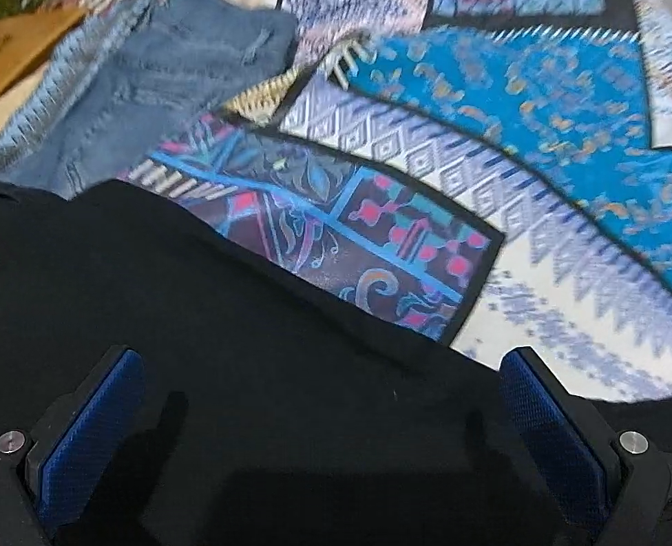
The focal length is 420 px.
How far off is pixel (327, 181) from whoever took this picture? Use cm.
~18.1 centimeters
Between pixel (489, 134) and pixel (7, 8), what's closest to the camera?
pixel (489, 134)
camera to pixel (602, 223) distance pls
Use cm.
~20.5 centimeters
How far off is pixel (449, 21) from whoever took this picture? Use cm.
~38.0 centimeters
